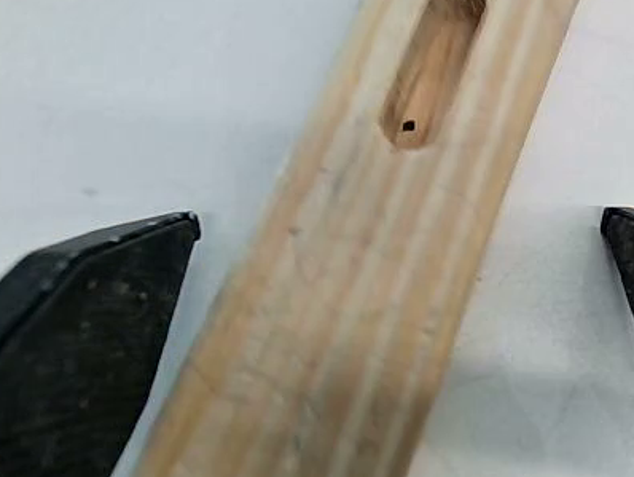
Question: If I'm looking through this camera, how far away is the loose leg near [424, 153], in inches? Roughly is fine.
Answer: That's 4 inches.

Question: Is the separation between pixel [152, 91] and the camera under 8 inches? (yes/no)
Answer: Yes

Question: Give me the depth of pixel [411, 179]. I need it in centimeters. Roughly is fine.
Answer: Roughly 9 centimeters.

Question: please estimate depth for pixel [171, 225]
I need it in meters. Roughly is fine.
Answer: It's 0.09 meters away.

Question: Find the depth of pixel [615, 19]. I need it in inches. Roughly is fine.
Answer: 4 inches.

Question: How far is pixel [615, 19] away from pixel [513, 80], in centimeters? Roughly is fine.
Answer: I get 3 centimeters.

